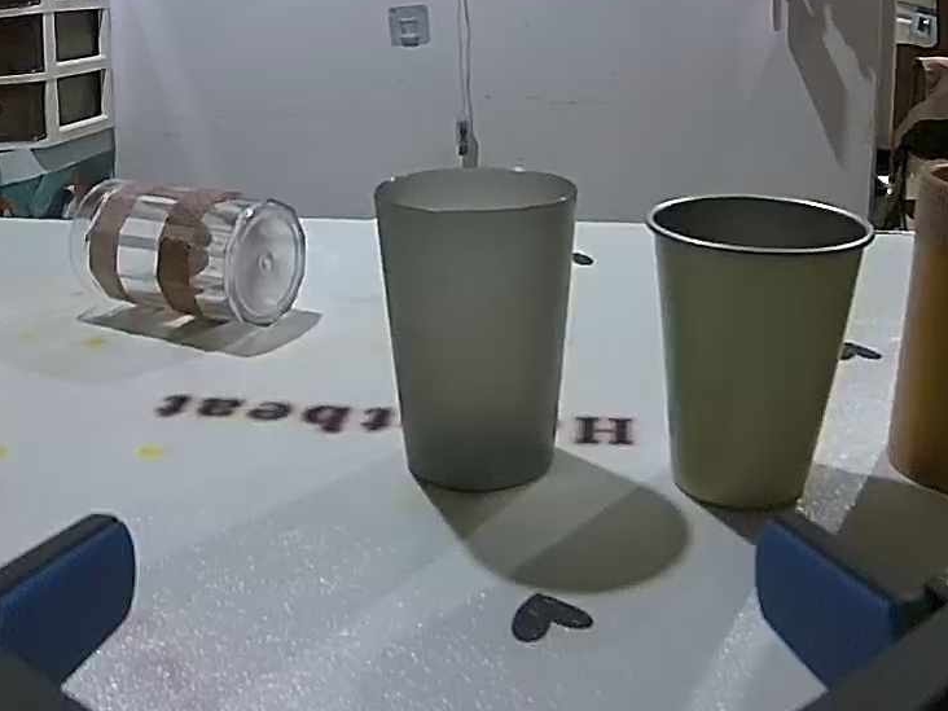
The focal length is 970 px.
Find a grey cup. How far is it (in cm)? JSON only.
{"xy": [479, 246], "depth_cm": 32.5}
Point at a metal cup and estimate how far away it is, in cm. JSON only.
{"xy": [759, 276], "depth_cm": 29.9}
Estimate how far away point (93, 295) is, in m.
0.60
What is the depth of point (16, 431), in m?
0.41
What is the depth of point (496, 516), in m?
0.34
